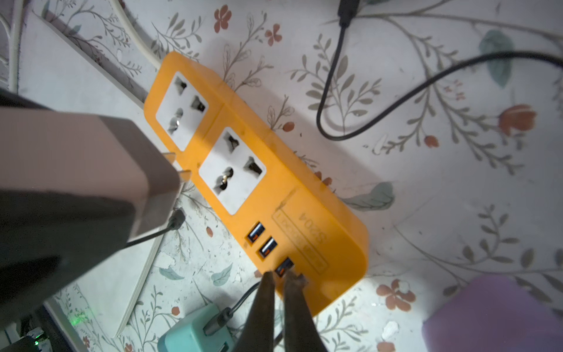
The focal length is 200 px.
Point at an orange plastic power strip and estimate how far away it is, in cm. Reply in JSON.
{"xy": [319, 235], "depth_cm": 9.1}
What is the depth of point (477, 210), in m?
0.09
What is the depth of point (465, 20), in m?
0.09
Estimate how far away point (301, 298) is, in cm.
7.5
